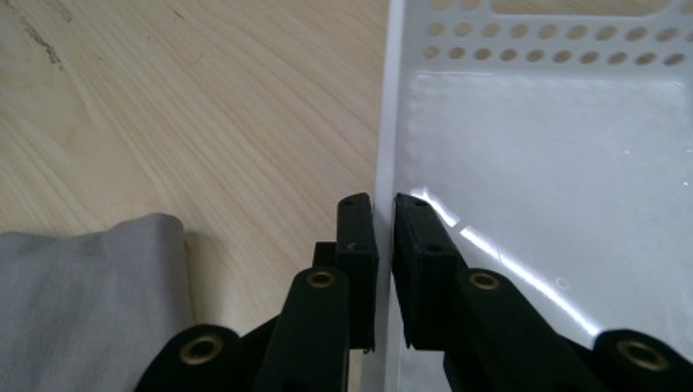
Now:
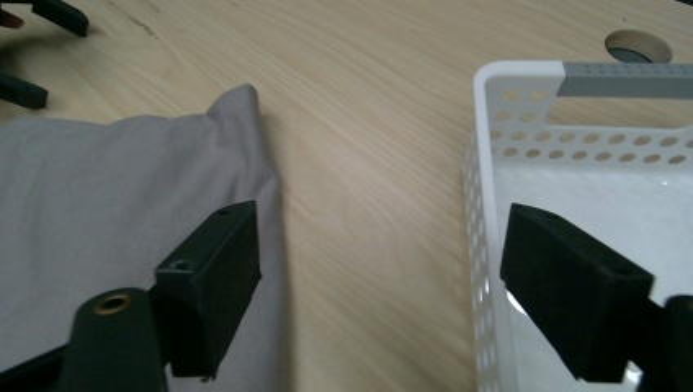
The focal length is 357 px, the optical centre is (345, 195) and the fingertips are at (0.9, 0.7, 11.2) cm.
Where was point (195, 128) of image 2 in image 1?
[82, 268]
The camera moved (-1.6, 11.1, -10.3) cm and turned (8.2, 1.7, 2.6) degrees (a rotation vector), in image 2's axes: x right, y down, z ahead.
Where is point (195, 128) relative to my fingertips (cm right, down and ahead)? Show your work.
Same point in image 1: (82, 268)
Lens distortion: small
Without the rotation = (82, 268) rotated by (-8.2, -1.7, -2.6) degrees = (58, 339)
Shift in y = 339 - 128 = 211 px
Pixels from centre = 339 - 195 = 144 px
Depth = (focal length * move down - pixels from centre * move ahead) / shift = (357 * 11.1 - 144 * (-10.3)) / 211 = (3962.7 - (-1483.2)) / 211 = 5445.9 / 211 = 25.8 cm
Right of the camera: about -11.0 cm
Down from the camera: about -4.9 cm
Offset = (right, down, depth) - fingertips = (-11.0, -4.9, 25.8) - (0.9, 0.7, 11.2) = (-11.9, -5.6, 14.6) cm
Between the fingers? no
